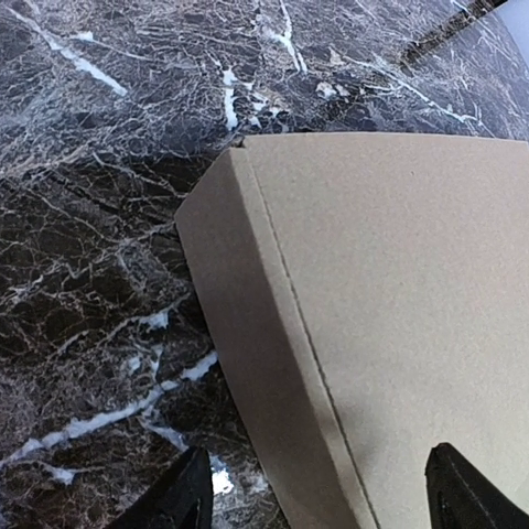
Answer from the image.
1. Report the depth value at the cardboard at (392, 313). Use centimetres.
Around 12.2 centimeters
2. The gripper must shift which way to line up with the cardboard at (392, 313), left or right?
Right
